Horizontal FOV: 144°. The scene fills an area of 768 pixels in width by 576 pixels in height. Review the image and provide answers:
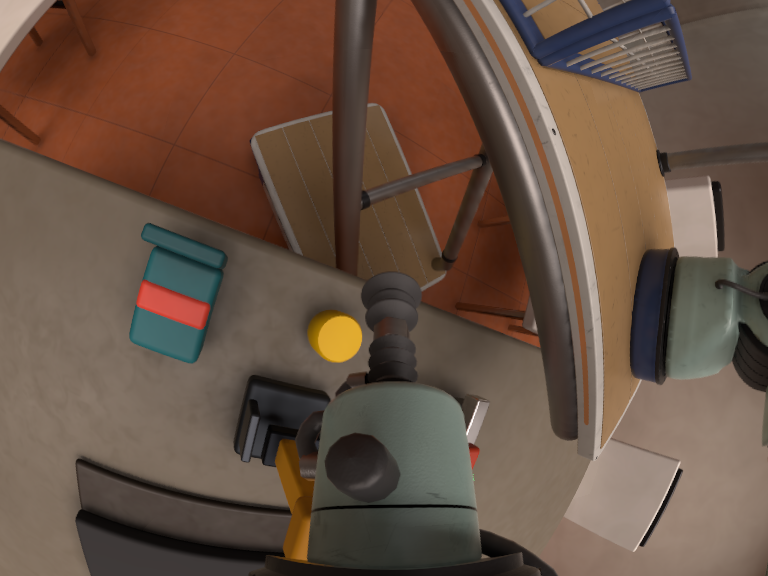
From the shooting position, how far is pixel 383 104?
1.161 metres

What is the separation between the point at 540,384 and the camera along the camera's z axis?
551 mm

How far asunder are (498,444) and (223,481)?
0.475 m

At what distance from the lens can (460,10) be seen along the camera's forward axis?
16.0 cm

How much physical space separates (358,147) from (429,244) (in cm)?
72.8

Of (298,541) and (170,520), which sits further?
(170,520)

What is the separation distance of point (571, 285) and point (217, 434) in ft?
1.270

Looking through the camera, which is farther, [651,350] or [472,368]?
[472,368]

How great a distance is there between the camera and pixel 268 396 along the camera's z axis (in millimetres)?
287

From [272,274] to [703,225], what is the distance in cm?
125.2

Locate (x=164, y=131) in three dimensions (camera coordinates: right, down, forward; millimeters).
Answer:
(-774, -552, 778)

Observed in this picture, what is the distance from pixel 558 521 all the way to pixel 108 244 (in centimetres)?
138.7

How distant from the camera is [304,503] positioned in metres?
0.145

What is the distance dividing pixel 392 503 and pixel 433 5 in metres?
0.304

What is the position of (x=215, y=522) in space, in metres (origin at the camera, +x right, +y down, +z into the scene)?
(-0.215, 0.299, 0.264)

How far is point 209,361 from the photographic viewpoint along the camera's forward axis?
11.11 inches

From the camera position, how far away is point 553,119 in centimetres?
17.1

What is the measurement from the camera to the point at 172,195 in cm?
82.3

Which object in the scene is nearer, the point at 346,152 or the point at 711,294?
the point at 711,294

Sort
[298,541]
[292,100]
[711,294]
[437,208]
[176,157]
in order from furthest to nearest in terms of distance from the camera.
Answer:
[437,208]
[292,100]
[176,157]
[711,294]
[298,541]

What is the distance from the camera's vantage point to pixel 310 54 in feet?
3.259

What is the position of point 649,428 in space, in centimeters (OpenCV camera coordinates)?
(219.4, 116.1, 164.3)

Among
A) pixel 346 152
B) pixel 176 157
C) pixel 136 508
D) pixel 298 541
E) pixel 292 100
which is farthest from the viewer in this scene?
pixel 292 100
